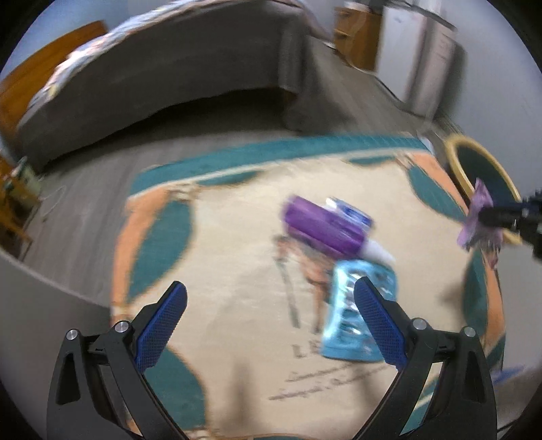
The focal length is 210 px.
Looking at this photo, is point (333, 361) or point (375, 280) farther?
point (375, 280)

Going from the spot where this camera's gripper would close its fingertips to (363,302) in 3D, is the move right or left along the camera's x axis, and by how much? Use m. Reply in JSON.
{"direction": "right", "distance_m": 0.049}

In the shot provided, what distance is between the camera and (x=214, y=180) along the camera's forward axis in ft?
0.847

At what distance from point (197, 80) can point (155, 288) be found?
0.679m

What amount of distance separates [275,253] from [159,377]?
185mm

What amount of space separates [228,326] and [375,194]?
22.9 centimetres

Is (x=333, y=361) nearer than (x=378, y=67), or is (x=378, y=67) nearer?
(x=333, y=361)

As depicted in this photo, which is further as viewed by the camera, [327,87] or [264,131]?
[327,87]

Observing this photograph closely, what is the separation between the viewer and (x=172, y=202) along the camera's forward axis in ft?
0.806

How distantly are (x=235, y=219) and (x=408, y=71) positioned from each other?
1.053 meters

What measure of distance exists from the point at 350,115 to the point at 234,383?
92.1 centimetres

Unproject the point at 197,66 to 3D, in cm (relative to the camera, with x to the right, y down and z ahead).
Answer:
(-24.2, -52.0, 51.3)

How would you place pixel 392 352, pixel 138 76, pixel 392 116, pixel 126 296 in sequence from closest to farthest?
1. pixel 392 352
2. pixel 126 296
3. pixel 138 76
4. pixel 392 116

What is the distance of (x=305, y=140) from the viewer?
0.934ft

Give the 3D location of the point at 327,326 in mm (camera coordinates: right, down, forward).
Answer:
(52, 94, 170)

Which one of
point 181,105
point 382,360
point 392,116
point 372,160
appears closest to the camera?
point 382,360

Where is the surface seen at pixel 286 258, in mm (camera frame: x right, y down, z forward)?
(15, 36, 212)

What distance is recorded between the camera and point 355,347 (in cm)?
15.3

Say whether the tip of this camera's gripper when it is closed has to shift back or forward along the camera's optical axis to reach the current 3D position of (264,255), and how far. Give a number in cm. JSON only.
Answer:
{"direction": "forward", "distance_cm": 8.3}

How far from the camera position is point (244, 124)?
717 mm

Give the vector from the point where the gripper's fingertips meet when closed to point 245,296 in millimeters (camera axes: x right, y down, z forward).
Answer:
(-25, 36, 62)

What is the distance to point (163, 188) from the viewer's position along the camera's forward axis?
0.255m

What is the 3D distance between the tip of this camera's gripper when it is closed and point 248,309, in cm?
7.6

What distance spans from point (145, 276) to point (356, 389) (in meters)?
0.249

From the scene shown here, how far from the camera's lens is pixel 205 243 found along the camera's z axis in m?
0.221

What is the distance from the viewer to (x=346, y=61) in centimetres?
114.0

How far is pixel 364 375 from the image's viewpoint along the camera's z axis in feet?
0.467
